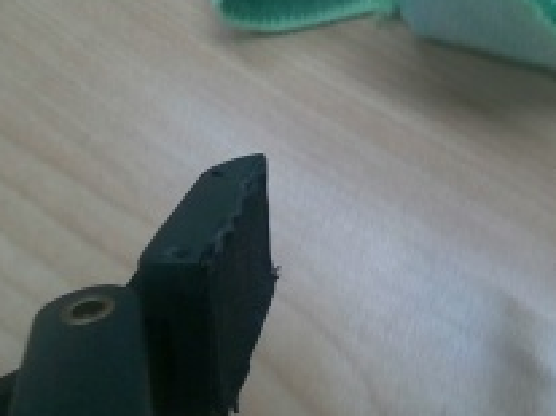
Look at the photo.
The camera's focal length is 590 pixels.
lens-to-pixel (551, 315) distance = 13.1cm
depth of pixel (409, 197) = 15.0cm
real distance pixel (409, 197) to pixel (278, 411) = 6.1cm
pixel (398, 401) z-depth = 13.1cm
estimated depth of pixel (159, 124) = 17.5cm
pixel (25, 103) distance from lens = 18.8cm
